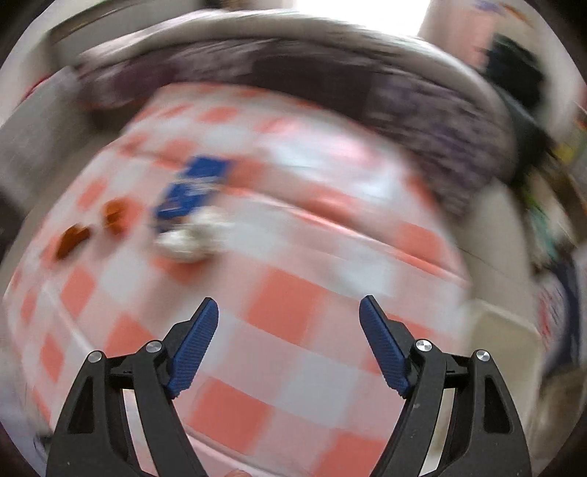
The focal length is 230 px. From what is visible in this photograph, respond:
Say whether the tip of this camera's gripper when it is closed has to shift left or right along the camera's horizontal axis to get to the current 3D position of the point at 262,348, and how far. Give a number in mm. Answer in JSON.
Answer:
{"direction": "left", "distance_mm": 22}

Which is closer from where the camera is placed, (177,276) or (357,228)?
(177,276)

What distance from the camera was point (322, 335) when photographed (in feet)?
0.595

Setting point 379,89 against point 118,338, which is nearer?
point 118,338

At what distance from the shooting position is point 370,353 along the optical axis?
173mm

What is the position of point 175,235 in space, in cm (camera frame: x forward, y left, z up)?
(18.5, 10.2, 0.8)

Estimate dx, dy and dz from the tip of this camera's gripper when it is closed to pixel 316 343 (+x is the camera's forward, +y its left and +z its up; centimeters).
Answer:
(4.8, -2.3, -5.1)

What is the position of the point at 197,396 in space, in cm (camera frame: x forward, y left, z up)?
(15.0, 7.9, -13.2)

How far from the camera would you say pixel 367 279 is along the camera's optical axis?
0.206 meters

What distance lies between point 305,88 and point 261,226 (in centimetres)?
30.9

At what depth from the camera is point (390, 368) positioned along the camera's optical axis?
73 mm

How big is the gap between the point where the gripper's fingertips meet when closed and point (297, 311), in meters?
0.066

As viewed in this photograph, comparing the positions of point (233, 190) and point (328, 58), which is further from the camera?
point (328, 58)

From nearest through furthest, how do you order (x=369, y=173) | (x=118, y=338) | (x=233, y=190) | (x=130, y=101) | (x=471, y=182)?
1. (x=118, y=338)
2. (x=233, y=190)
3. (x=369, y=173)
4. (x=471, y=182)
5. (x=130, y=101)

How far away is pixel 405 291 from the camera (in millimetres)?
199

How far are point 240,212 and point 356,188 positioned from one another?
13.8 centimetres

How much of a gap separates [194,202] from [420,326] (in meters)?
0.262

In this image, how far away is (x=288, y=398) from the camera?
155 mm

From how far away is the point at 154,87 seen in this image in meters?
0.454

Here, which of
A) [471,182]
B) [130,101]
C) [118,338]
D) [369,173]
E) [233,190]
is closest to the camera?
[118,338]

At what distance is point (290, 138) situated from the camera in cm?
29.8

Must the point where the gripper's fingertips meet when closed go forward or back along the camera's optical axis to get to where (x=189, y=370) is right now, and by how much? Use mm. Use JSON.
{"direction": "back", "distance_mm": 56}

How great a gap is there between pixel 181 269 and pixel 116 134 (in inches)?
44.83

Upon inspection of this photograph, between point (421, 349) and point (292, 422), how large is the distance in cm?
14.0

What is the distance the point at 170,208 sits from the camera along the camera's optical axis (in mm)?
217

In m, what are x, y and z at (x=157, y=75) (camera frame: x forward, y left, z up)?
(0.427, 0.375, 0.482)

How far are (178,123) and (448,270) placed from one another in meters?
0.457
